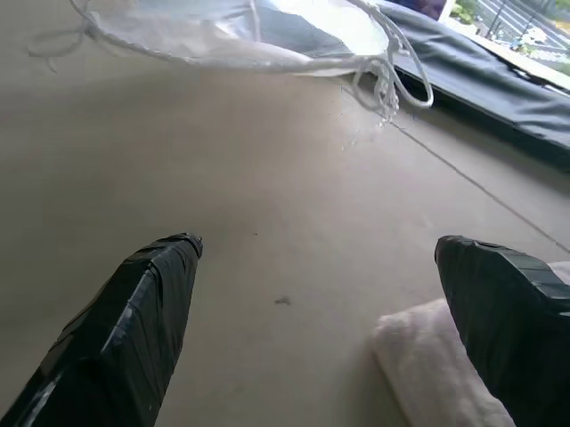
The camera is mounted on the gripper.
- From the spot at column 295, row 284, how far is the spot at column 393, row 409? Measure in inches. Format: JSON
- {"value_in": 2.5}
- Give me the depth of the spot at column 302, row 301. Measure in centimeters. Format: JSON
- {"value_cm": 15.9}
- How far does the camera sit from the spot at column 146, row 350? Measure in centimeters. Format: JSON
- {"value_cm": 6.5}
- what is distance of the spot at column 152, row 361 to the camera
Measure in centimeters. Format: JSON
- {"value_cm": 6.7}
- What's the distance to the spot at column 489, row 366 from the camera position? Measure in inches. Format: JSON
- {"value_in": 2.9}
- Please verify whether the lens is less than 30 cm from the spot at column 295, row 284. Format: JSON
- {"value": true}
